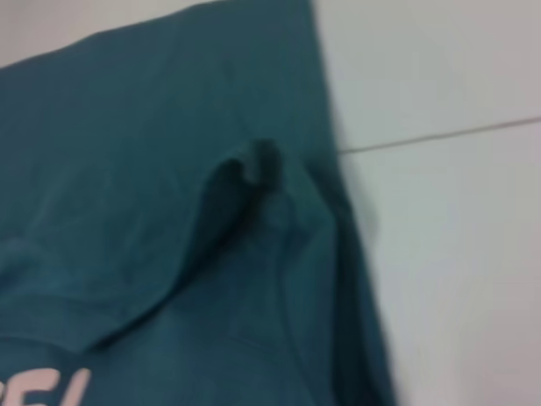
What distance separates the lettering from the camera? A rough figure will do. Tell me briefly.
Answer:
Approximately 32cm.
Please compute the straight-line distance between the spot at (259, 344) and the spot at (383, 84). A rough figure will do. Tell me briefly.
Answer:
Somewhere around 21cm.
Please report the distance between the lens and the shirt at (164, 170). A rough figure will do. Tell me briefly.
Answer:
40cm.
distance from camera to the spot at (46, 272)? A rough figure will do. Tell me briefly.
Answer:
The camera is 37cm from the spot at (46, 272).
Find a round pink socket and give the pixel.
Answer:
No round pink socket in view, so I can't say.
